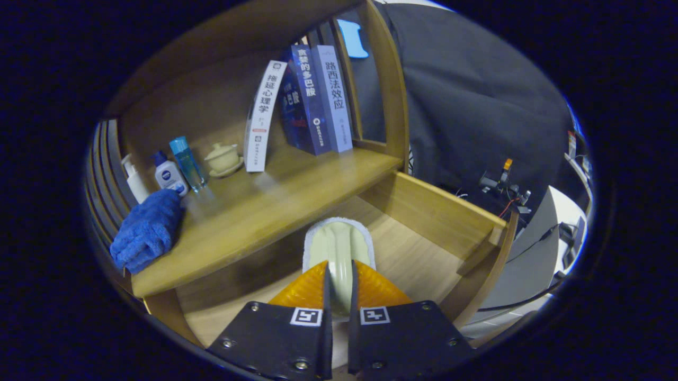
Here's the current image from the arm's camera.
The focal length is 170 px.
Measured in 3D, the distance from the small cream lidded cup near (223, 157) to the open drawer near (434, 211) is 39 cm.
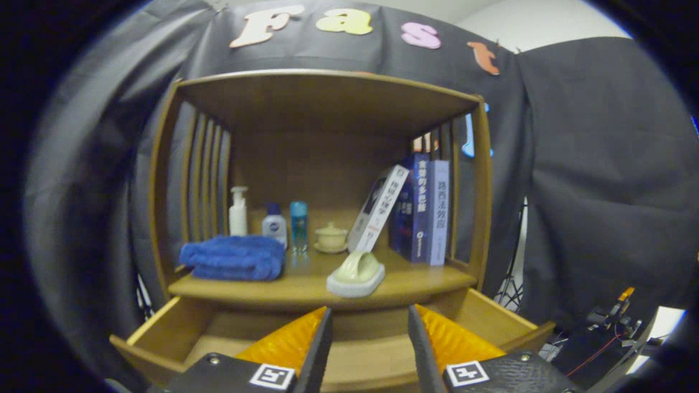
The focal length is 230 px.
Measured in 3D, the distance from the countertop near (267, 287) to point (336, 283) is 12 cm.
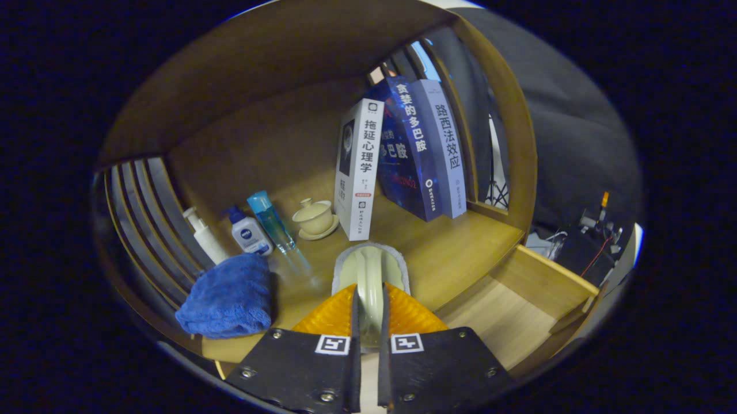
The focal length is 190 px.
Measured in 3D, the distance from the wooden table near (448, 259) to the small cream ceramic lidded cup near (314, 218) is 22 cm.
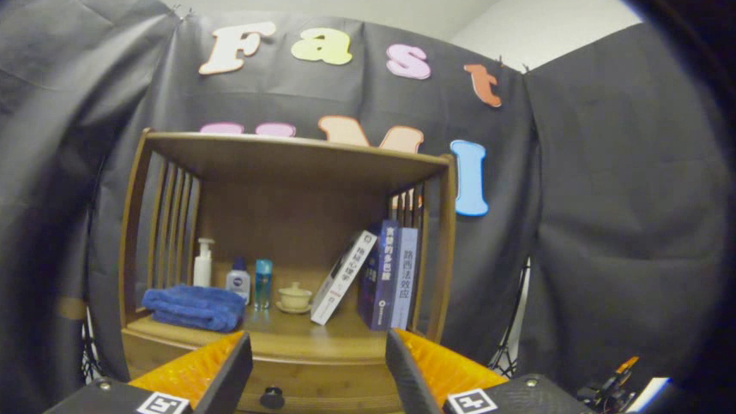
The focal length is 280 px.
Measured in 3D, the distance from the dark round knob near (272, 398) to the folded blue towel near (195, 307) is 22 cm.
